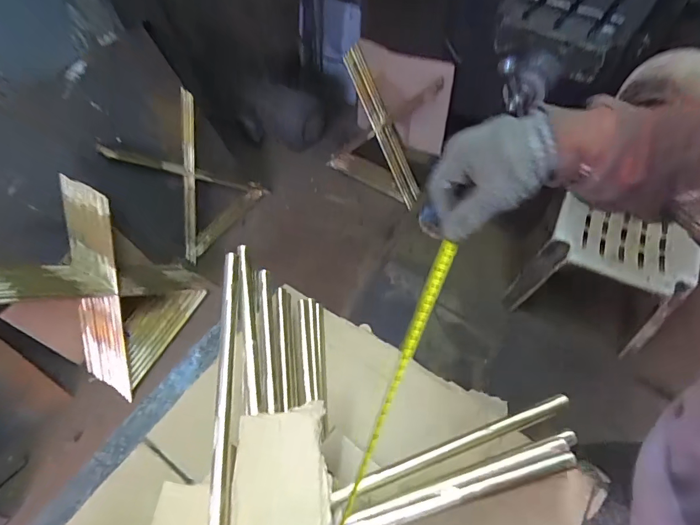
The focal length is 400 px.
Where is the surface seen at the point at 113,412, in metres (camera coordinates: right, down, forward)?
(-0.739, 0.470, 1.250)

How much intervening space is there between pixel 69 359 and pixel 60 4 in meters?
1.025

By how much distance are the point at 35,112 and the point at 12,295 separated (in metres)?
0.527

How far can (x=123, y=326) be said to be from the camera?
4.063 ft

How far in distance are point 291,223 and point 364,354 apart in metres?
1.021

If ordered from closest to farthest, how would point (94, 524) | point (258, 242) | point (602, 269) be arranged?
1. point (94, 524)
2. point (602, 269)
3. point (258, 242)

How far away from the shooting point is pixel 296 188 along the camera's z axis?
5.351 feet

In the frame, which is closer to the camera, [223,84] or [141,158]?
[141,158]

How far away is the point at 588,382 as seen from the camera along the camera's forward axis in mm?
1296

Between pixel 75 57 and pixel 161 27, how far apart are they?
1.040ft

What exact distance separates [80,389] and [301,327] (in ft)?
3.433

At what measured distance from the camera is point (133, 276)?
1261mm

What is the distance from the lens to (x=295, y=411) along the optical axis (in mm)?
388

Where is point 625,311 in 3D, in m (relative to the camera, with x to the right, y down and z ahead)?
(0.872, 0.157, 1.267)

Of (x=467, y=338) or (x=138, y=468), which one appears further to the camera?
(x=467, y=338)

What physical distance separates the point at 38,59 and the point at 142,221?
0.518 m

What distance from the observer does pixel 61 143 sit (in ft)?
3.878

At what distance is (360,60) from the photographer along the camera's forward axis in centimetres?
140.2

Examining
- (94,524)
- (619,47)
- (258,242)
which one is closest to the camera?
(94,524)

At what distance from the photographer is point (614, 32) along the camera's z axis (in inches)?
28.94

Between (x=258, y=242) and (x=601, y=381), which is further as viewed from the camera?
(x=258, y=242)

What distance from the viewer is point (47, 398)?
3.917 feet

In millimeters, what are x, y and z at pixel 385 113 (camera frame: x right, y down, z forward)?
(136, -575, 1547)
